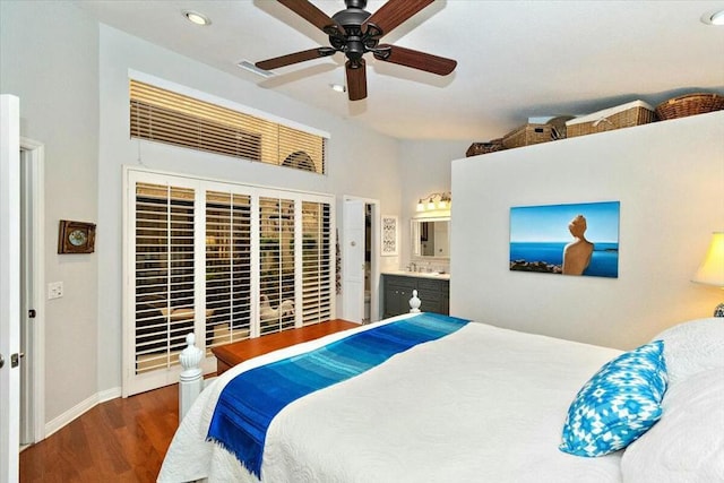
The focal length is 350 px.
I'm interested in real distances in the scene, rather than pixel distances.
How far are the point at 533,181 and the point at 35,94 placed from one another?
415cm

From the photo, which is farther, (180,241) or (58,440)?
(180,241)

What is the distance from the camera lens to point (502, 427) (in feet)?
4.02

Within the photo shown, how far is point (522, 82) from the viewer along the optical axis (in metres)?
3.15

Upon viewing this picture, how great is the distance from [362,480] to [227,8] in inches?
113

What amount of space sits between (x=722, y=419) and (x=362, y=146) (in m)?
4.98

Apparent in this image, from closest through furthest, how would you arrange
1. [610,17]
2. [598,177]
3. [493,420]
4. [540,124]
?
[493,420] → [610,17] → [598,177] → [540,124]

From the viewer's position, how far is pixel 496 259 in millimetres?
3904

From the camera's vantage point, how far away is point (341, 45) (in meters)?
2.00

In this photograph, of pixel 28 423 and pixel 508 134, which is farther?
pixel 508 134

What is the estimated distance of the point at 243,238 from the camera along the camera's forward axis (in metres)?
3.85

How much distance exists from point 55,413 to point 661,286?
472 cm

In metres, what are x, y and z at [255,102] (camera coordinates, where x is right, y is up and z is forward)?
(-1.20, 1.56, 3.98)

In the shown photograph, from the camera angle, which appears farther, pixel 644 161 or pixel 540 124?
pixel 540 124

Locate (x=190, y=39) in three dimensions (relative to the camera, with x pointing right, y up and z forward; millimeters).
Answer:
(-1455, 1720, 3012)

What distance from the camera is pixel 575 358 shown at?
6.25 ft

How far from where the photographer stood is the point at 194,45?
313 cm

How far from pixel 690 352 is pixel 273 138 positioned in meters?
4.04

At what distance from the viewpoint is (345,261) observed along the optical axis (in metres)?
5.03

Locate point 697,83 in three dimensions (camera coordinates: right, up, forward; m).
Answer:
(2.78, 1.31, 2.94)

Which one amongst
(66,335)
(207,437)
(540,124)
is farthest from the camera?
(540,124)

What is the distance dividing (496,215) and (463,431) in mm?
3080

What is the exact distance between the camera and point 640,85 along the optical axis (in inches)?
120
